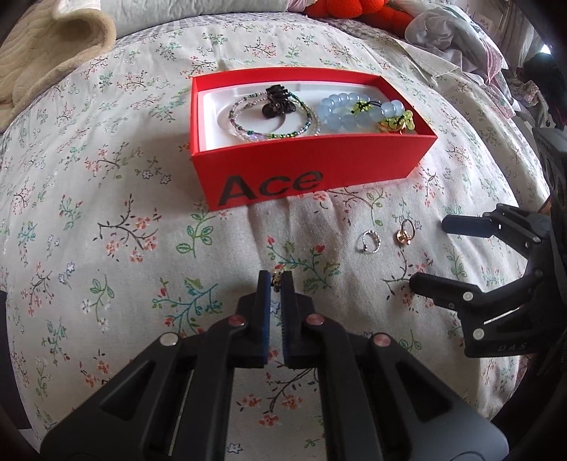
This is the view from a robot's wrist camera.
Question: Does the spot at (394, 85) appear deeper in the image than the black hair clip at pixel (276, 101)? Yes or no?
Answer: yes

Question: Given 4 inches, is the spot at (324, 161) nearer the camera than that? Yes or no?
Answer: no

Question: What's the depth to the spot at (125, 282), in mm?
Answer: 119 millimeters

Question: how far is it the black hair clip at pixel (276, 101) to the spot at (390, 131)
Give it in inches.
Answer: 3.2 inches

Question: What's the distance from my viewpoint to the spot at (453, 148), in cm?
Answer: 21.1 centimeters

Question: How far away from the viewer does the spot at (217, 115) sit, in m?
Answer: 0.145 meters

